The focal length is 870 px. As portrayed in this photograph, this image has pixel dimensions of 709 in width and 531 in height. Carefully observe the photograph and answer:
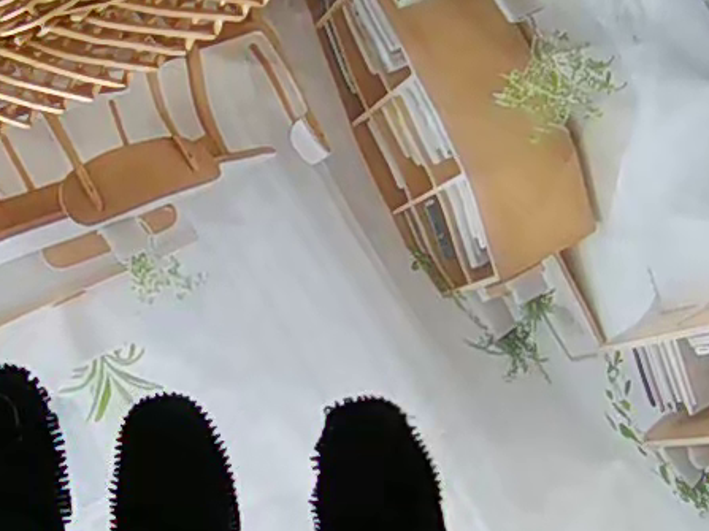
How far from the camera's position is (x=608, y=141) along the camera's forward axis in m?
1.17

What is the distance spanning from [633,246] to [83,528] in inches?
31.71

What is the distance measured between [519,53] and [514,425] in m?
0.46

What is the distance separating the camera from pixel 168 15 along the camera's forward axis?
15.27 inches

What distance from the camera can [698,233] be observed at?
4.029 ft

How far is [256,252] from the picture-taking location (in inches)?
33.62

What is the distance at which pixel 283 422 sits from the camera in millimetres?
792

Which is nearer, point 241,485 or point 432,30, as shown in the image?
point 241,485

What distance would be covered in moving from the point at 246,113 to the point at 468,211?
306 millimetres

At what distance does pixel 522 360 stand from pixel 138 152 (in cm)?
52.4

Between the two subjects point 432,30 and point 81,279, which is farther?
point 432,30

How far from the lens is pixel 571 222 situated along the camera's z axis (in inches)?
45.33

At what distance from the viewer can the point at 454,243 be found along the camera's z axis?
1.07 meters

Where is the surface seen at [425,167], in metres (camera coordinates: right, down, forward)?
(0.077, -0.111, 1.066)

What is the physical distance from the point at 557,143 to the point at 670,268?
23.0 cm

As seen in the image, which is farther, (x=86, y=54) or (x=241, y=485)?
(x=241, y=485)

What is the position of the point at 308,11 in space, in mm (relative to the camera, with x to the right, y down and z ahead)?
(-59, -283, 1031)

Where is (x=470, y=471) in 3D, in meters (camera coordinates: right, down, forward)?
(0.118, 0.218, 0.921)

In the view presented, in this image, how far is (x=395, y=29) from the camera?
3.558 ft

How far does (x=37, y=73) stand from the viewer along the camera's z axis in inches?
15.65

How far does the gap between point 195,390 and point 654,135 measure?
72.3cm

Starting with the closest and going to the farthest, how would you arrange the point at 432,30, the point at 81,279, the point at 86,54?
the point at 86,54 < the point at 81,279 < the point at 432,30

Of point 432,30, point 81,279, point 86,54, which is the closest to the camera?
point 86,54
